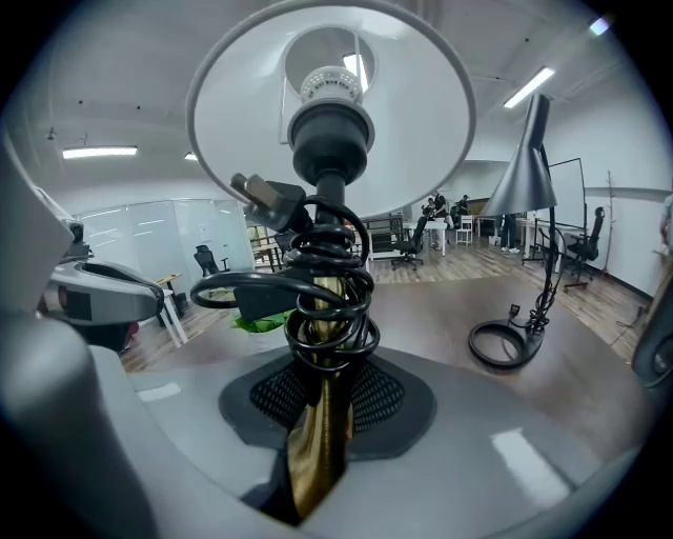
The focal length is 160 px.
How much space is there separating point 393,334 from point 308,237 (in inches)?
14.50

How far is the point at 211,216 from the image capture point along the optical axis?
3.660 m

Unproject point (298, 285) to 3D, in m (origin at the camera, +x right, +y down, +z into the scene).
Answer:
(-0.018, 0.009, 0.074)

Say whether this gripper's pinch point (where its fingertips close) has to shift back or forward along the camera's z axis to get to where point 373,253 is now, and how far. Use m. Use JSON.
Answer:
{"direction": "forward", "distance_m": 3.600}

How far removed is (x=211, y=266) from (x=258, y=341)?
396.2 cm

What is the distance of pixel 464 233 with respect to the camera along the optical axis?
3719mm

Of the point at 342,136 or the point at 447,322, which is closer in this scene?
the point at 342,136

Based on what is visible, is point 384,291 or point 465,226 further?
point 465,226

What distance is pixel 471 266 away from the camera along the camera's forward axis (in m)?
2.232

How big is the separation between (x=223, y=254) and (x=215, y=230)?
28.14 inches

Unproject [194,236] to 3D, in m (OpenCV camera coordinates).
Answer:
(-3.597, -0.767, 3.233)

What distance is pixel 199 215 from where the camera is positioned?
3365 mm

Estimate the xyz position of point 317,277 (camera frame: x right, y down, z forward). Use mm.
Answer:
(-10, 6, 88)

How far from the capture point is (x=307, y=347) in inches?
3.04

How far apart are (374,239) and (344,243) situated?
3.894 metres

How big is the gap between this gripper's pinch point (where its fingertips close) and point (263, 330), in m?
0.246

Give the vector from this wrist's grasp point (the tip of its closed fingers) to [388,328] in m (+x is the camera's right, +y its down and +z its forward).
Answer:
(0.146, 0.110, 0.281)

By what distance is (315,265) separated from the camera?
0.281 feet

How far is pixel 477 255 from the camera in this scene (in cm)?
268.1

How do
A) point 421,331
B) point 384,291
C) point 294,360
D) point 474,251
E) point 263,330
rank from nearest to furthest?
point 294,360 < point 263,330 < point 421,331 < point 384,291 < point 474,251

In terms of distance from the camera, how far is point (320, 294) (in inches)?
3.04

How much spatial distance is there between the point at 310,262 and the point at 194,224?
4.930 m

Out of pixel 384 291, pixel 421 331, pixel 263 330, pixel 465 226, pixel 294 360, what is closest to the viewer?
pixel 294 360

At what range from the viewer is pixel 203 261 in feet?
9.972

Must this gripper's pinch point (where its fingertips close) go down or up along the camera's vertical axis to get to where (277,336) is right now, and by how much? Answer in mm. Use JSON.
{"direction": "down", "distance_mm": 92}

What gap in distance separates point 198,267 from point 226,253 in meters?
0.898

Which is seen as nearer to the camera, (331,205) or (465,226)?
(331,205)
